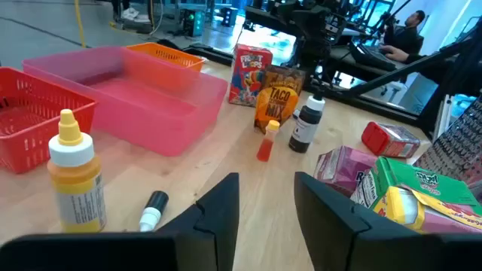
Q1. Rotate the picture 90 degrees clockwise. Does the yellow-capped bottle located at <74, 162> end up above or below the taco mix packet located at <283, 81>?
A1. above

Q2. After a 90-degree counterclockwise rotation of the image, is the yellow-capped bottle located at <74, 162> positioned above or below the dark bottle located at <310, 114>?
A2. below

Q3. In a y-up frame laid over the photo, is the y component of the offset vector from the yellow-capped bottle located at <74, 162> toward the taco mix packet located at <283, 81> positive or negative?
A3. positive

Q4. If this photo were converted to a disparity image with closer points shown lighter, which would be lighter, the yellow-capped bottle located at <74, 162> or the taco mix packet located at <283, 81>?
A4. the yellow-capped bottle

